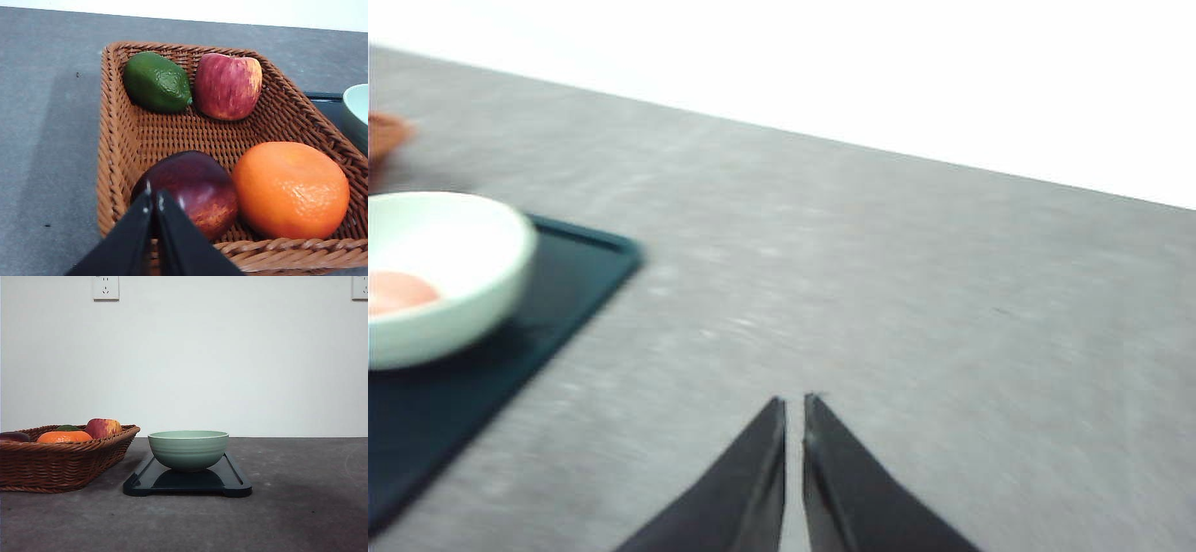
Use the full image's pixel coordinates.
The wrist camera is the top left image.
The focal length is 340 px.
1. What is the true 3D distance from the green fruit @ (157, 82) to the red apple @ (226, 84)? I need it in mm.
I'd say 70 mm.
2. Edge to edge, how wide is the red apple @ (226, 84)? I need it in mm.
Roughly 67 mm.
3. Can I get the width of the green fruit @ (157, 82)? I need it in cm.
I'd estimate 8.1 cm.
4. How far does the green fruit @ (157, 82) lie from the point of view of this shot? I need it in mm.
Maybe 346 mm.
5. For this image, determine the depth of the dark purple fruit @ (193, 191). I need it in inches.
7.9 in.
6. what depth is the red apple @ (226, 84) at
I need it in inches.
Maybe 13.2 in.
